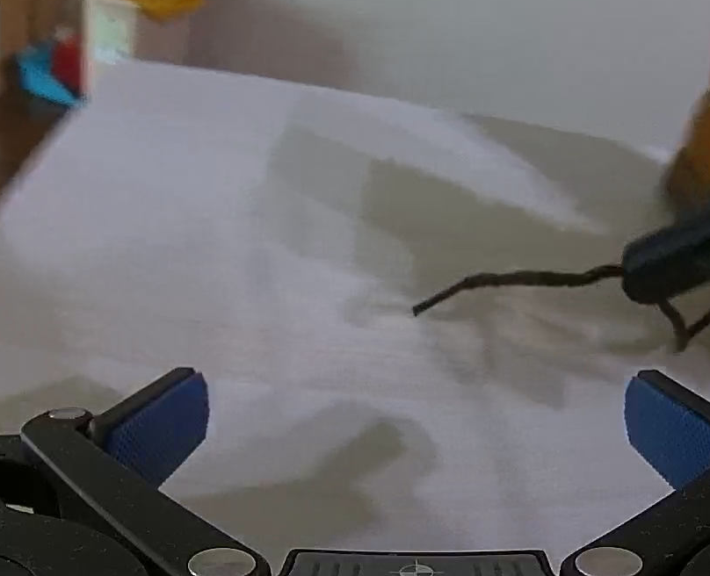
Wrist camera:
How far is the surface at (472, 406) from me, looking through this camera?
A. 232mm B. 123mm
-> A
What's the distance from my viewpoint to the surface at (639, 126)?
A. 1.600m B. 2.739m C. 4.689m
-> A
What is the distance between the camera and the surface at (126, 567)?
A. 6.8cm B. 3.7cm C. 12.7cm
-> A
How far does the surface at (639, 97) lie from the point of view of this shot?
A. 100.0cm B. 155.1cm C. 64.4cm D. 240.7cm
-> B
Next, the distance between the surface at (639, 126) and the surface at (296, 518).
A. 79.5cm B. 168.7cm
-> B
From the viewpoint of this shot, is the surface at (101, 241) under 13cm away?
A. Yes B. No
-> B
